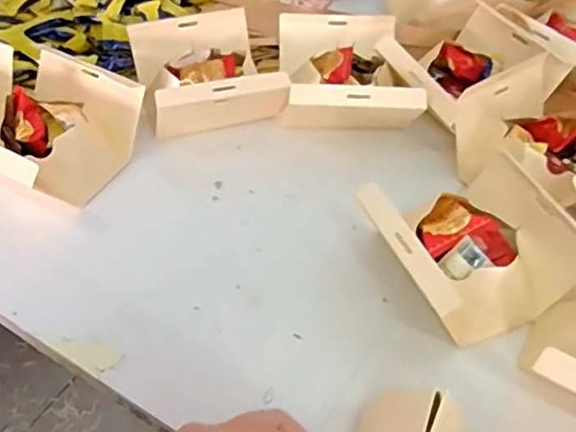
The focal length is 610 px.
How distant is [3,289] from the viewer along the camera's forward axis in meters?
0.477

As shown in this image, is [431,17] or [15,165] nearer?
[15,165]

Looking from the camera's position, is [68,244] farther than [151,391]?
Yes

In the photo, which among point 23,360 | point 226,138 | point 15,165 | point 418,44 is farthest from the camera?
point 23,360

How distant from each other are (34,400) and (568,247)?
1.019 m

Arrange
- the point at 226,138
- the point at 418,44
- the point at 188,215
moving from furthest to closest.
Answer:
1. the point at 418,44
2. the point at 226,138
3. the point at 188,215

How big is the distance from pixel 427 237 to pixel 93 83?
34.5 centimetres

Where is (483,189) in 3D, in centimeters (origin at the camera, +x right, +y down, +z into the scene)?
(17.1, -2.3, 53.8)

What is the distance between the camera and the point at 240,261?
1.677 feet

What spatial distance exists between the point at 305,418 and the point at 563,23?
540mm

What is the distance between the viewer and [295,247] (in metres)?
0.527

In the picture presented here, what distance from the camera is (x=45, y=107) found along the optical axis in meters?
0.552

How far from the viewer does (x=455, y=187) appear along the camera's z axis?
1.915 feet

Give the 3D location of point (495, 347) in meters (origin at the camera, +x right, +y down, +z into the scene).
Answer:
(0.158, 0.101, 0.468)

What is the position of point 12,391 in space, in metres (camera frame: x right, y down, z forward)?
(-0.529, 0.337, 1.136)

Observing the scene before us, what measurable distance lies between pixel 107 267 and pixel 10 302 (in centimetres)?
7.9

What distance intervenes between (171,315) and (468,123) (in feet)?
1.074

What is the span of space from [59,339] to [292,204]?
0.233 metres

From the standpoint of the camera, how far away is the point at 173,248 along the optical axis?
509 millimetres

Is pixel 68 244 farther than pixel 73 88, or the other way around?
pixel 73 88

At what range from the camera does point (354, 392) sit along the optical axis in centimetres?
43.7

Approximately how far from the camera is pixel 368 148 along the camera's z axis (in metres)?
0.607

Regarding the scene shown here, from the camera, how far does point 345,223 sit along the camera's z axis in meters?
0.545
